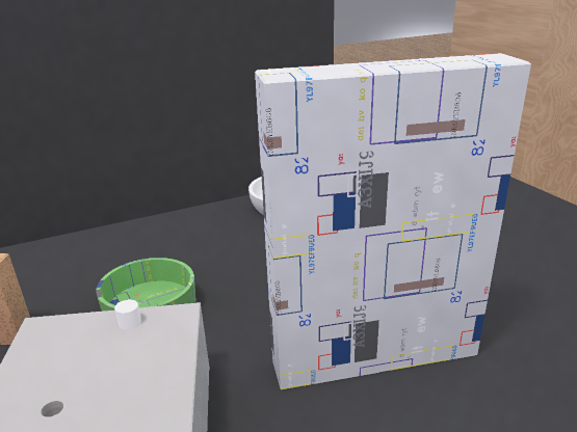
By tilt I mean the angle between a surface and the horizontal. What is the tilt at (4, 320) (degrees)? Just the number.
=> 90
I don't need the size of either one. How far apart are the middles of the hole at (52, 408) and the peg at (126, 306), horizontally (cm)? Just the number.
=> 5.6
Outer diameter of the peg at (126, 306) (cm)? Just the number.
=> 1.0
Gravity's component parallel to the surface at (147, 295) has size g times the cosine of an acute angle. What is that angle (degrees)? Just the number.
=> 90
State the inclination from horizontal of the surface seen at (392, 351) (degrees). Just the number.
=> 90
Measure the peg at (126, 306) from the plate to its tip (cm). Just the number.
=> 1.0
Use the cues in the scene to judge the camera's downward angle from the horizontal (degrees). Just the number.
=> 26
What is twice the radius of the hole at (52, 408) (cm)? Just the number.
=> 0.8
